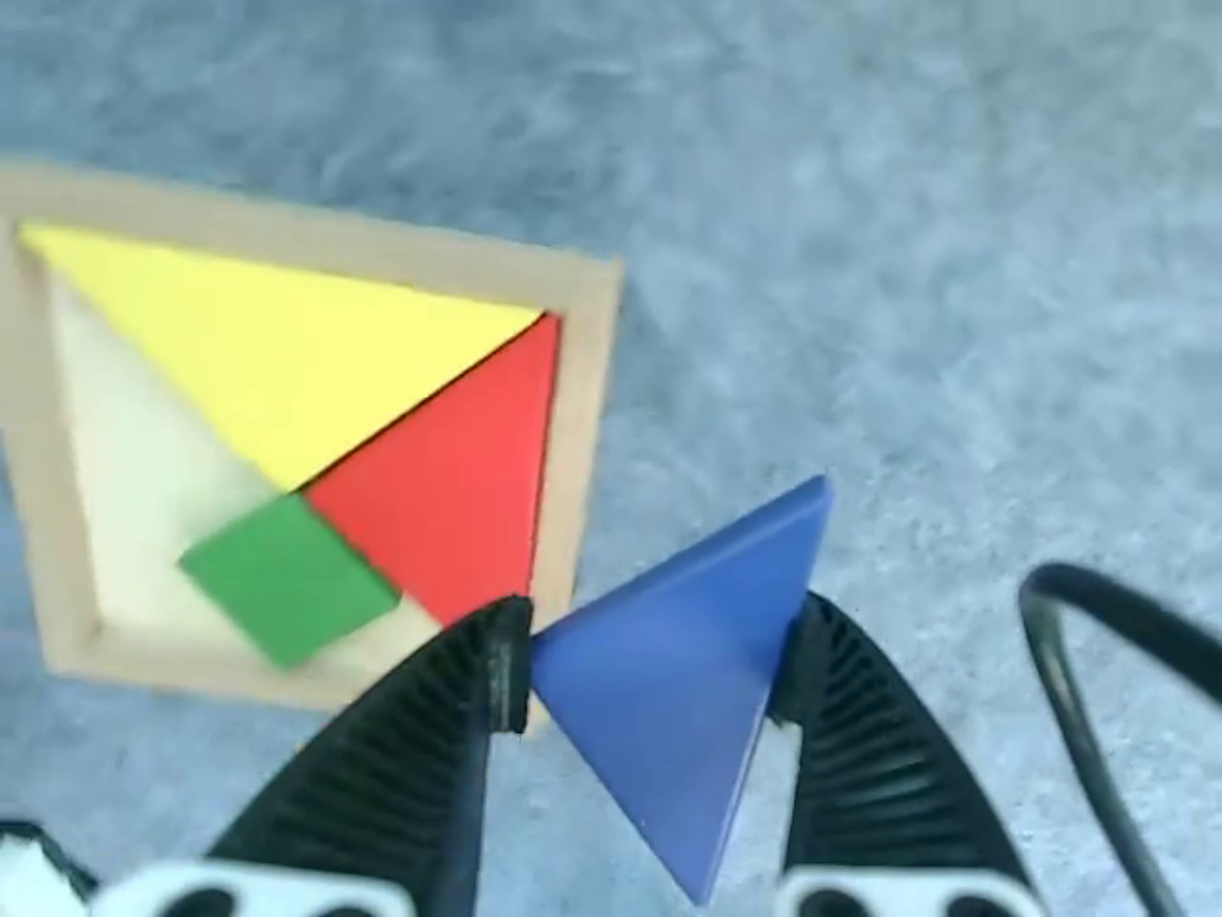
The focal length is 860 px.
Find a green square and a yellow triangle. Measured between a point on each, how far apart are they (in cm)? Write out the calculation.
Green square: pixel (281, 574), depth ~ 18.9 cm
Yellow triangle: pixel (298, 362), depth ~ 16.7 cm
Offset in the image plane ~ 4.6 cm
Depth offset = 18.9 - 16.7 = 2.2 cm
Straight-line distance = sqrt(offset in the image plane**2 + depth offset**2) = sqrt(4.6**2 + 2.2**2) = 5.1 cm
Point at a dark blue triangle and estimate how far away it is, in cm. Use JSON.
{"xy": [655, 677], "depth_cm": 11.5}
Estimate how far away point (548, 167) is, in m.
0.159
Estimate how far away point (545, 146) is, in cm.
15.7
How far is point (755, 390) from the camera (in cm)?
17.8
